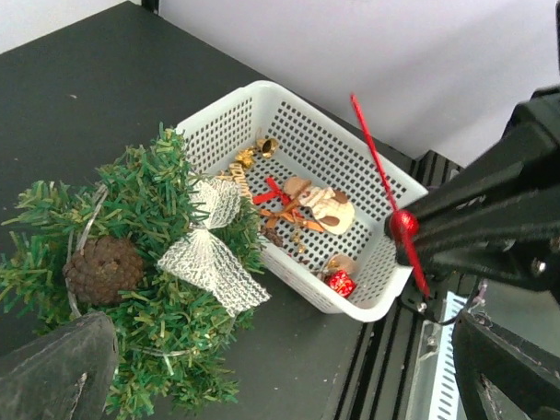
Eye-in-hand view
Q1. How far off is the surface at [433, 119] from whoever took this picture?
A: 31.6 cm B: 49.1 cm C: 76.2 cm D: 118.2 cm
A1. C: 76.2 cm

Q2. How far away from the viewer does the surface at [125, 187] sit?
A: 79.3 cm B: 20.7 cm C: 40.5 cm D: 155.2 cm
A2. B: 20.7 cm

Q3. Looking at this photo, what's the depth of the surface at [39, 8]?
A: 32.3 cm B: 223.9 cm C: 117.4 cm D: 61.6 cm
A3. D: 61.6 cm

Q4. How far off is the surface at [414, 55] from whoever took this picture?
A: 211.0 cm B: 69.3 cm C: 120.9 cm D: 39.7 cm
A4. B: 69.3 cm

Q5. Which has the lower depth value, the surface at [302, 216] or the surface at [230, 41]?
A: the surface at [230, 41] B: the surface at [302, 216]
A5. B: the surface at [302, 216]

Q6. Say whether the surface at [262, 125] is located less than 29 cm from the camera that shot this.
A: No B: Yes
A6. A: No

